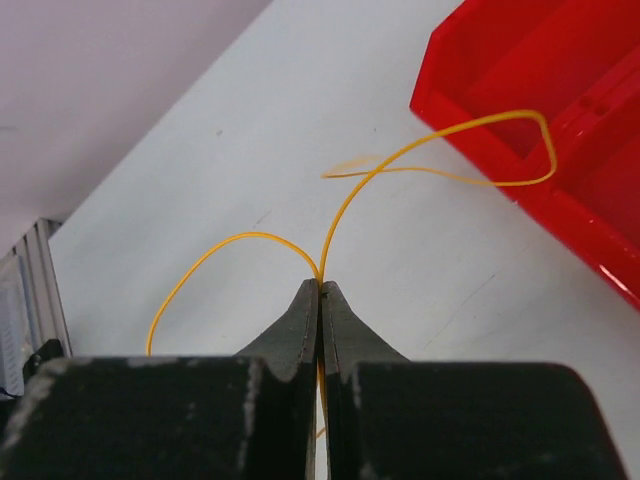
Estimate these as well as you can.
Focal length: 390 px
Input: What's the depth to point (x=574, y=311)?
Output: 26.6 cm
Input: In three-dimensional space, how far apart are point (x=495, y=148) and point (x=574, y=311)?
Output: 12.5 cm
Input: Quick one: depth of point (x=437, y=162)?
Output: 33.9 cm
